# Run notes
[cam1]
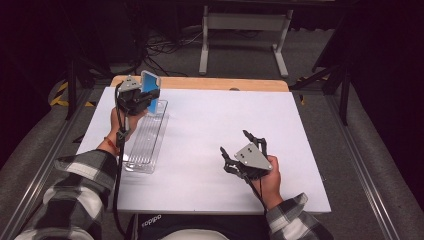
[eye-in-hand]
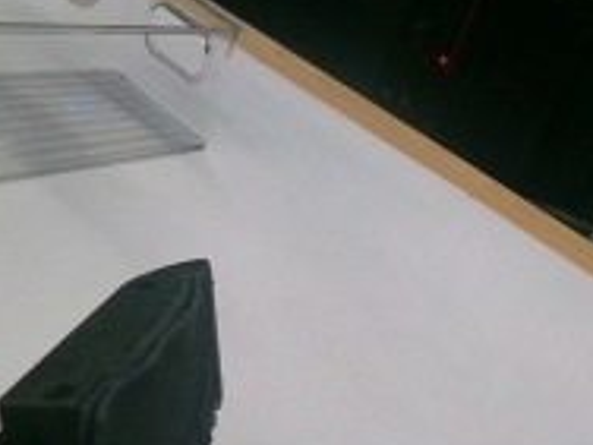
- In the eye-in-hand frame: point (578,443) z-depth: 0.29 m
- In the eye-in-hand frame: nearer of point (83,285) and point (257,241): point (83,285)
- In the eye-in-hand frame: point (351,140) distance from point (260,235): 0.15 m
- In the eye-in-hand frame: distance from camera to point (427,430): 0.27 m
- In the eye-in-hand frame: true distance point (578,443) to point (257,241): 0.18 m
